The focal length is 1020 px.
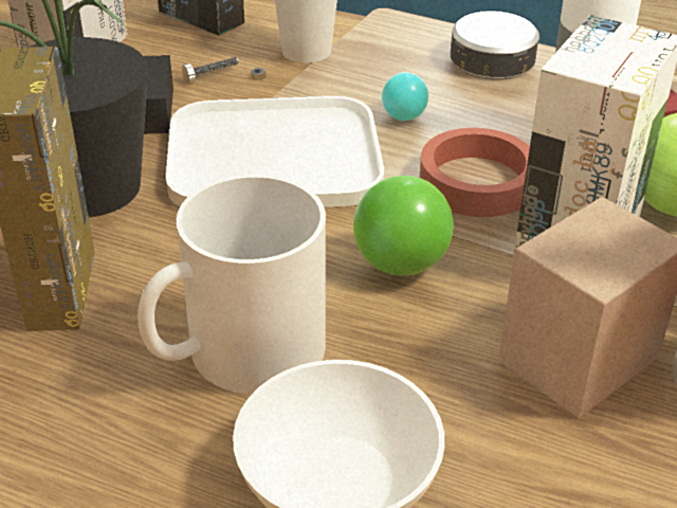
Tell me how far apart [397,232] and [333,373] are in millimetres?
128

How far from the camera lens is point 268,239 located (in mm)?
693

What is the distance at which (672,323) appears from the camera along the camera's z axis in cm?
71.8

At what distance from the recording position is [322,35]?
0.996 meters

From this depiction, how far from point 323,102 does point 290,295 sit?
35.7 cm

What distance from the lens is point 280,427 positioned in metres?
0.617

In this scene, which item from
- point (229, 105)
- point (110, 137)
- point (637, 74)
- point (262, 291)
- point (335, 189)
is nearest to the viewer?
point (262, 291)

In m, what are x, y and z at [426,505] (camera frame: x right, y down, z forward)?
(0.051, 0.146, 0.593)

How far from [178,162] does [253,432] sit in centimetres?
33.4

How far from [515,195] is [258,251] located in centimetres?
22.8

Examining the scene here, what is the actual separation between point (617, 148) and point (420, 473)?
25.5 cm

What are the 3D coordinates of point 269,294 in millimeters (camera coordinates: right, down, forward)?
(-42, 24, 610)

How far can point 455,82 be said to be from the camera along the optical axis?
984 mm

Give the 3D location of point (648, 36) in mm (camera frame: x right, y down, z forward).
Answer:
(216, -151, 707)

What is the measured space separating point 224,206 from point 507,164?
0.983ft

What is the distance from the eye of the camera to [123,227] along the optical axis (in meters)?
0.800

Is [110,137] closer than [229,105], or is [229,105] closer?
[110,137]

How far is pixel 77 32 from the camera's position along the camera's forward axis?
3.196ft

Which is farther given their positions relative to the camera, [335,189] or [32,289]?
[335,189]

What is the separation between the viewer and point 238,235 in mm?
689

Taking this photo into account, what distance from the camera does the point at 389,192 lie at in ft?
2.354

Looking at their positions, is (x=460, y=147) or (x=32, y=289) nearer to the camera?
(x=32, y=289)

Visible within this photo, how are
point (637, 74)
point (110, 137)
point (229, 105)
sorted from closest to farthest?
1. point (637, 74)
2. point (110, 137)
3. point (229, 105)
